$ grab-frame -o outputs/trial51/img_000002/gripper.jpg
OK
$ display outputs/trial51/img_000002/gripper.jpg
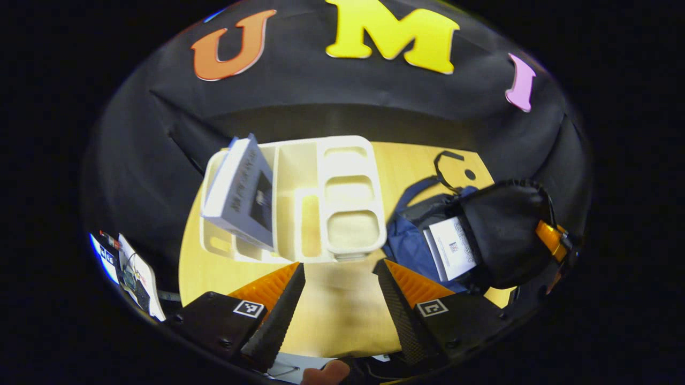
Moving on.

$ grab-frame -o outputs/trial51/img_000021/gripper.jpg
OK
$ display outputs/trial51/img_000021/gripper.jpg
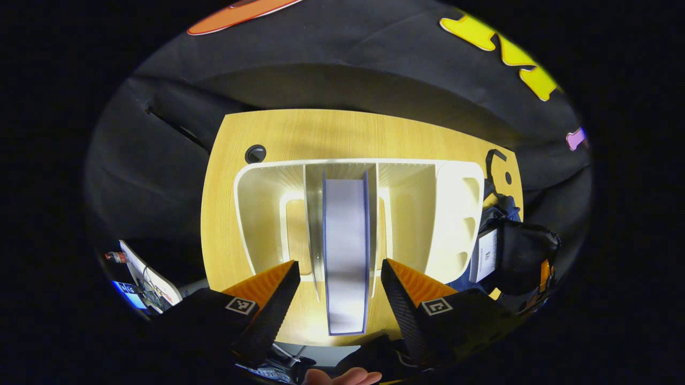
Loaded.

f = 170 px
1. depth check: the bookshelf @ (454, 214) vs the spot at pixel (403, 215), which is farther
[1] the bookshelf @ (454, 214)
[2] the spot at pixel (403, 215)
2
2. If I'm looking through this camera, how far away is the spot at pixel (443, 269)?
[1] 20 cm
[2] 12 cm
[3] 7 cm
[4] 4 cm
1
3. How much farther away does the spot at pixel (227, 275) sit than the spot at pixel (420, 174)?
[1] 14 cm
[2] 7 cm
2
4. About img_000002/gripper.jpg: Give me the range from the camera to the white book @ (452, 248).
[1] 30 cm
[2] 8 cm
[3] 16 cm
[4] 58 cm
1
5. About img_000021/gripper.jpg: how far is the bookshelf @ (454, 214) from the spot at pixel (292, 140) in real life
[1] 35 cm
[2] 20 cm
1
